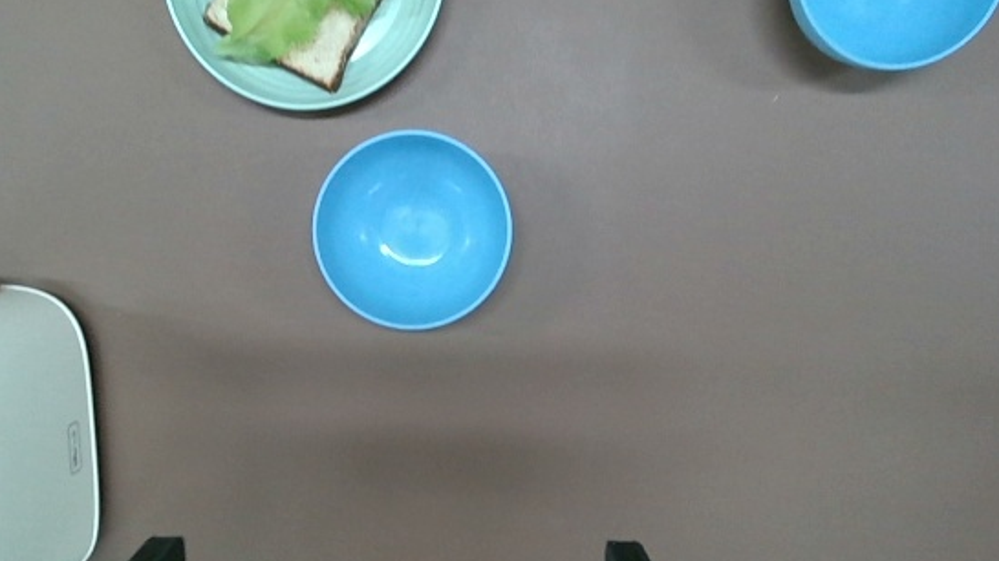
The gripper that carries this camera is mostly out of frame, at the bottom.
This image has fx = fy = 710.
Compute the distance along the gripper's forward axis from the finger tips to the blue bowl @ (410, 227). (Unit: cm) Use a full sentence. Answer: The along-axis distance from the fingertips to the blue bowl @ (410, 227) works out to 36.4 centimetres.
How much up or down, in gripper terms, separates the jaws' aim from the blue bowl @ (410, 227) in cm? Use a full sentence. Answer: Seen from the wrist camera, the blue bowl @ (410, 227) sits off the gripper axis vertically, at 7.6 centimetres up.
